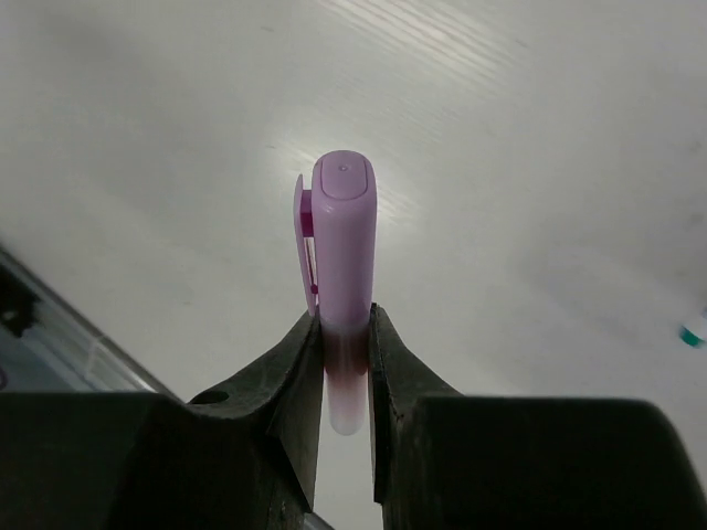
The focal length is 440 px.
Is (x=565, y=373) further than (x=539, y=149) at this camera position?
Yes

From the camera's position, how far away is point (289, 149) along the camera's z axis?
0.315 m

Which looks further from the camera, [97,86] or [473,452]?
[97,86]

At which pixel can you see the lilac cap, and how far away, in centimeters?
(343,222), 9.3 centimeters

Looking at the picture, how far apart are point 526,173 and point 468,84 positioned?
63 mm

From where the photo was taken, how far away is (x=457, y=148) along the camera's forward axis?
267 millimetres

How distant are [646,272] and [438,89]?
160mm

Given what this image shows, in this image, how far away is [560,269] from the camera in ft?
0.853

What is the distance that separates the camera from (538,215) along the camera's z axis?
0.257 metres

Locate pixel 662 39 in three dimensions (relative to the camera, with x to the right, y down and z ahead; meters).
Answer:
(0.149, -0.111, 0.214)

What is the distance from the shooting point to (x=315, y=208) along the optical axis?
9.3 centimetres

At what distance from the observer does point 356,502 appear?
1.235 feet

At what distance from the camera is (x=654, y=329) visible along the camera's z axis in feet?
0.810

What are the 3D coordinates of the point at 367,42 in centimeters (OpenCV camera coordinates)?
(0.3, -13.9, 27.3)

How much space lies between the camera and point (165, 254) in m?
0.396

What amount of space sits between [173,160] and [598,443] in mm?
388

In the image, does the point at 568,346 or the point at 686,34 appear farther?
the point at 568,346

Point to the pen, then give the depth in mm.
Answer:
(345,387), 137 mm

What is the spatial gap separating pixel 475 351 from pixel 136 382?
36.5 cm
